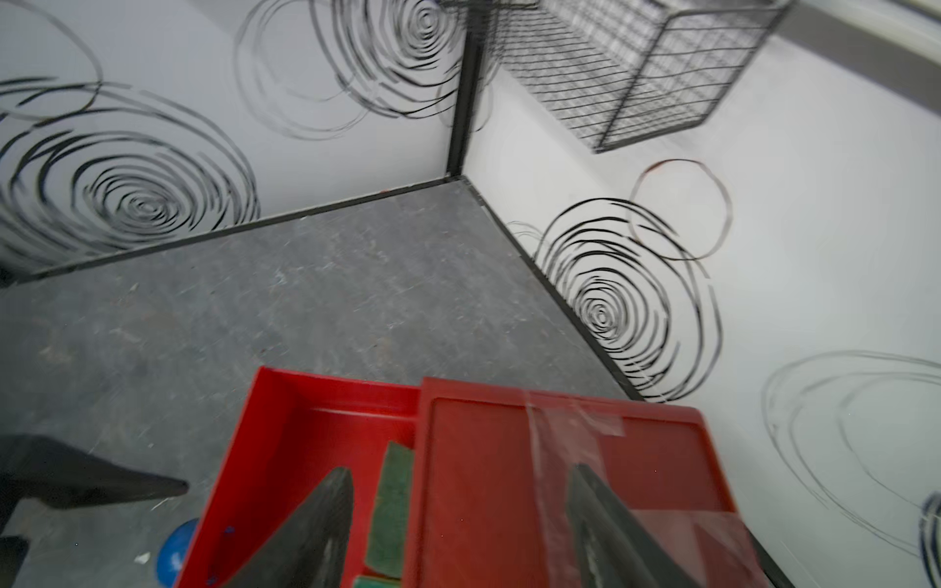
Input: Is the tool tip left of the dark green sponge seen at (x=395, y=503)? (Y/N)
Output: N
Input: How far ahead along the tool axis is the dark green sponge seen at (x=395, y=503) from the TCP, in cm? Answer in a sentence.
Output: Looking down the gripper's axis, the fingertips are behind the dark green sponge seen at (x=395, y=503) by 7.2 cm.
